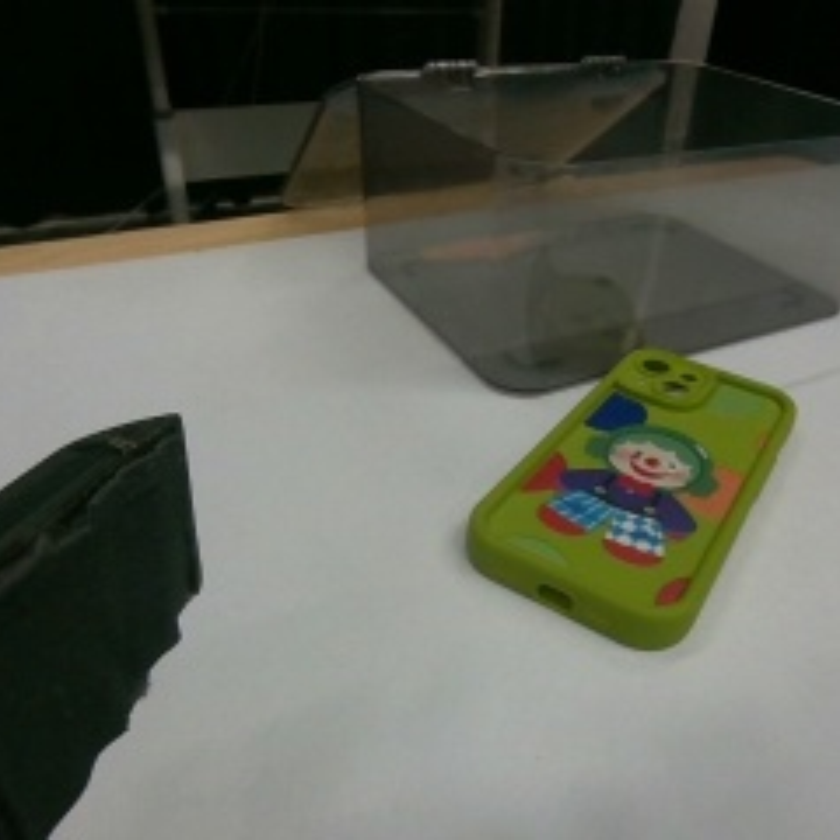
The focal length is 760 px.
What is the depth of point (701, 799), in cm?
18.2
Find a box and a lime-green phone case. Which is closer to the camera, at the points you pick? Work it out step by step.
Box: pixel (621, 204), depth ≈ 29.3 cm
Lime-green phone case: pixel (603, 526), depth ≈ 24.4 cm
Depths: 24.4 < 29.3
Closer to the camera: lime-green phone case
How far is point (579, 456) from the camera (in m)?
0.27
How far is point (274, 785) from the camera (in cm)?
17.8
